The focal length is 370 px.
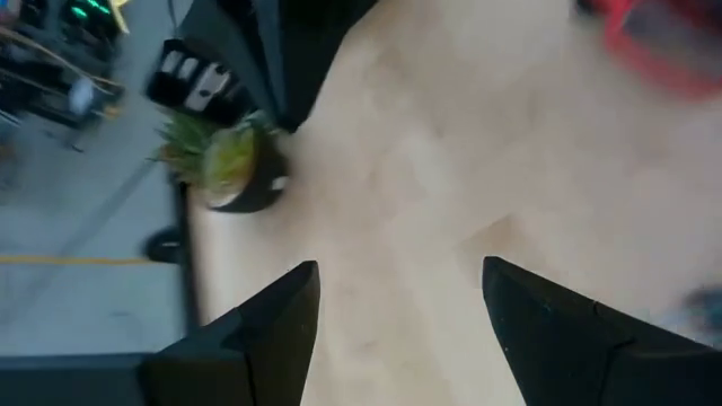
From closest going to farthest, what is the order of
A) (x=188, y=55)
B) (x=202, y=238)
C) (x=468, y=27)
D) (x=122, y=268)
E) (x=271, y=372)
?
(x=271, y=372), (x=188, y=55), (x=468, y=27), (x=202, y=238), (x=122, y=268)

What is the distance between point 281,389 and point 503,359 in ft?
0.665

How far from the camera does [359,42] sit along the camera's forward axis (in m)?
0.398

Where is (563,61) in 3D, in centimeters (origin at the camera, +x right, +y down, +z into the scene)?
(14.6, -10.6, 26.4)

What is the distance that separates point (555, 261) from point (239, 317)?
0.219 m

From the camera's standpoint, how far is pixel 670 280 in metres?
0.197

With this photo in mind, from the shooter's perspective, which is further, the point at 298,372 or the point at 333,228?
the point at 333,228

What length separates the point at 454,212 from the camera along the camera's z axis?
0.924 feet

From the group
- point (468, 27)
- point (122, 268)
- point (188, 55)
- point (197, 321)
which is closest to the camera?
point (188, 55)

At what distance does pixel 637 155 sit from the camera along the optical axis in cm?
22.2

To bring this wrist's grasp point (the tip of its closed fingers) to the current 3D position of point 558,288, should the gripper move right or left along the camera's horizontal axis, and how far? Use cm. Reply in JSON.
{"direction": "right", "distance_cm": 3.4}

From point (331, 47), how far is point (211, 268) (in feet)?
1.180

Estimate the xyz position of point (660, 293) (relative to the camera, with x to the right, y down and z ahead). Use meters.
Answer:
(0.163, 0.048, 0.198)

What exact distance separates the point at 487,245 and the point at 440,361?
0.089 m

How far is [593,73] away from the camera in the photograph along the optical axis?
0.819 feet

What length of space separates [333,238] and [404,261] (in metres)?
0.080

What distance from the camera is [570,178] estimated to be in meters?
0.241

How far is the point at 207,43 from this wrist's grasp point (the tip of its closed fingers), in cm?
13.8

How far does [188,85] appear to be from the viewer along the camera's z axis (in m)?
0.209

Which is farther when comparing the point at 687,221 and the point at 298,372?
the point at 687,221

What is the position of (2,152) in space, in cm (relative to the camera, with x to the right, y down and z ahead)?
(-436.4, -64.7, 436.7)

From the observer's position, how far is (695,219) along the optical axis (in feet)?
0.651

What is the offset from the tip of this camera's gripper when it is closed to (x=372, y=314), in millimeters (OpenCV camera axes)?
(-3, 69, 188)

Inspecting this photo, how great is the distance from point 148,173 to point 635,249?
2872 mm

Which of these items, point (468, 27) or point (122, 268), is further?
point (122, 268)

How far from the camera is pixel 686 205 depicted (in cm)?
20.2

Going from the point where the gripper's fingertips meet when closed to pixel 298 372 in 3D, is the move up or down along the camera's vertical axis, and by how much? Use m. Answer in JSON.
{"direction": "down", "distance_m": 0.019}
